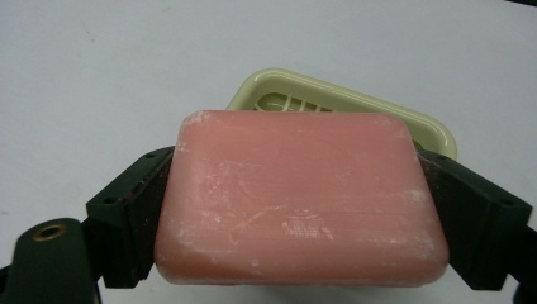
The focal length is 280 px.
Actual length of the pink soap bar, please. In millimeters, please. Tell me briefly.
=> Probably 72 millimetres.
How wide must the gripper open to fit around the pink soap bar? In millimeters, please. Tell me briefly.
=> I'd say 49 millimetres.
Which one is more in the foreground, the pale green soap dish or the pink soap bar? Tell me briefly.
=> The pink soap bar, it seems.
